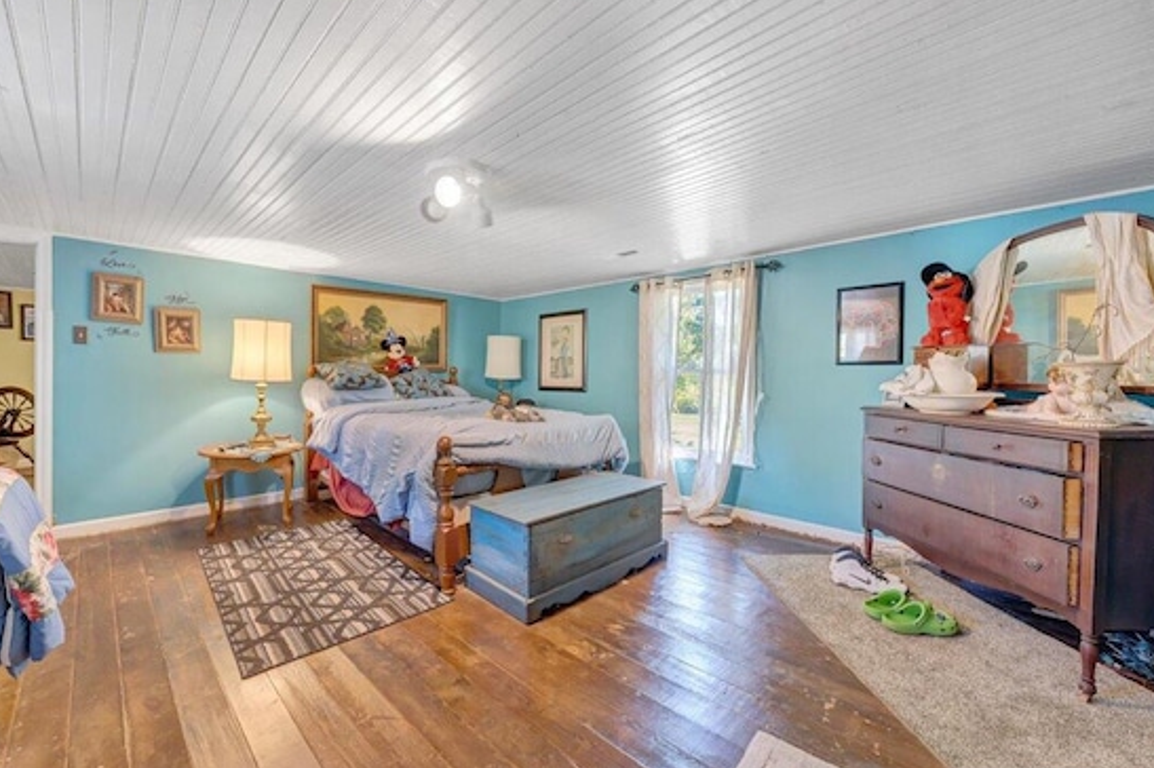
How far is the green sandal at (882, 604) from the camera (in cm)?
233.4
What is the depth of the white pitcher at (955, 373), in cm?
241.2
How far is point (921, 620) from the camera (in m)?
2.16
